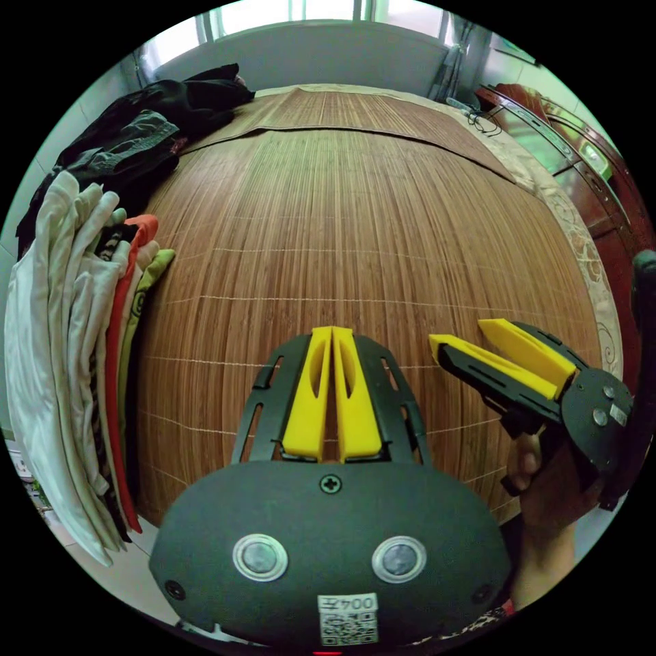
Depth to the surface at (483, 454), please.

0.205 meters

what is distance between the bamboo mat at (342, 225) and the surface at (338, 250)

0.053 meters

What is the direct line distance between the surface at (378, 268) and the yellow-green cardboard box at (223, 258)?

Not found

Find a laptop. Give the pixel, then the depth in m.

No laptop in view

